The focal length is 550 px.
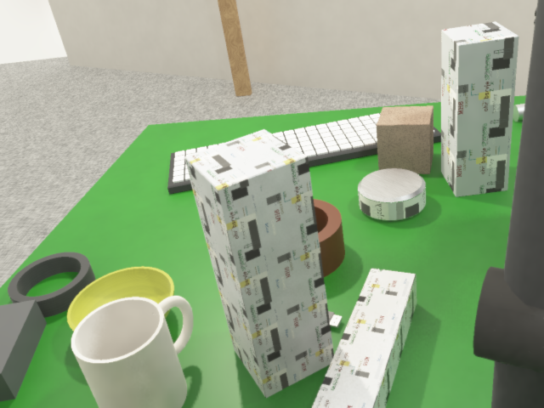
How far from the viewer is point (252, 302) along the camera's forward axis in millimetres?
429

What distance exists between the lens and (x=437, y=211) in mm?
692

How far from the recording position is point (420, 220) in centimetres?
67.9

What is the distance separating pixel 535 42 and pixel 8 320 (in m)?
0.548

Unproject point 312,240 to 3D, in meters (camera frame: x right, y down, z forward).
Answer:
(0.032, 0.029, 0.432)

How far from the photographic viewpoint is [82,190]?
2745mm

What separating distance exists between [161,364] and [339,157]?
1.590 ft

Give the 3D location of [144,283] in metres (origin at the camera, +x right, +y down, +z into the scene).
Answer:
(-0.146, 0.091, 0.624)

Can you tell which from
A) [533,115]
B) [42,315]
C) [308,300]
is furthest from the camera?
[42,315]

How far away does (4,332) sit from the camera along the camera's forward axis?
0.558m

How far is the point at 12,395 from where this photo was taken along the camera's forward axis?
523mm

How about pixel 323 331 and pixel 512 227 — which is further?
pixel 323 331

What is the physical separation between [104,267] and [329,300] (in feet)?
0.983

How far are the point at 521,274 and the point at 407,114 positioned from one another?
51.1 cm

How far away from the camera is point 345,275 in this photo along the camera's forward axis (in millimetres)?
609

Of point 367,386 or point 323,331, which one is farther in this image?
point 323,331

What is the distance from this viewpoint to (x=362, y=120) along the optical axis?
0.934 metres

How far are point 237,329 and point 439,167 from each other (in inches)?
17.24

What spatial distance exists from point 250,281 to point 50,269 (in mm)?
383

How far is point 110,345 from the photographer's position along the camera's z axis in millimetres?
501

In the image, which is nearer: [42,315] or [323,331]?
[323,331]

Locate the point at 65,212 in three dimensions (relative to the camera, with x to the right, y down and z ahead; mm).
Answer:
(-971, 38, 2573)

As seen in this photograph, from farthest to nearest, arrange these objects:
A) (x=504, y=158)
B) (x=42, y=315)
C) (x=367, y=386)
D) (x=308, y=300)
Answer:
(x=504, y=158) → (x=42, y=315) → (x=308, y=300) → (x=367, y=386)
